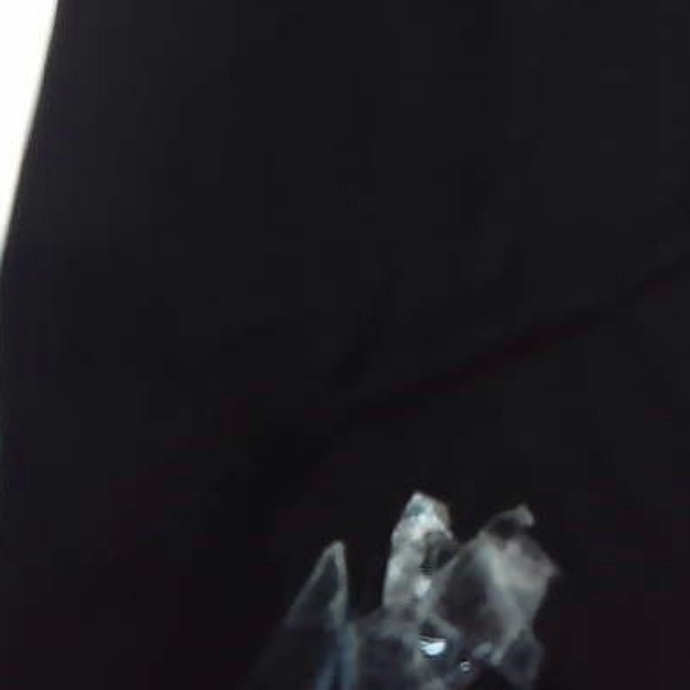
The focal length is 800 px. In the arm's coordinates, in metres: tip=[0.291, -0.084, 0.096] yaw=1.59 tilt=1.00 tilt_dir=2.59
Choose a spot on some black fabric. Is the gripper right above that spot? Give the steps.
Black fabric: pixel (473, 196)
Spot straight below the gripper: (128, 552)
Error right in the picture ≈ 0.083 m
Error up in the picture ≈ 0.091 m
Picture right, in the arm's axes = (cos(yaw), sin(yaw)) = (cos(1.59), sin(1.59)) = (-0.019, 1.000)
Picture up, in the arm's axes = (-sin(yaw), cos(yaw)) = (-1.000, -0.019)
Move = error right * picture right + error up * picture up = 0.083 * (-0.019, 1.000) + 0.091 * (-1.000, -0.019) = (-0.093, 0.081) m
Target = tip + move = (0.291, -0.084) + (-0.093, 0.081) = (0.198, -0.003) m
Length of the move = sqrt((-0.093)^2 + 0.081^2) = 0.123 m
Lined up (within 0.02 m)? 0.123 >= 0.02, so no
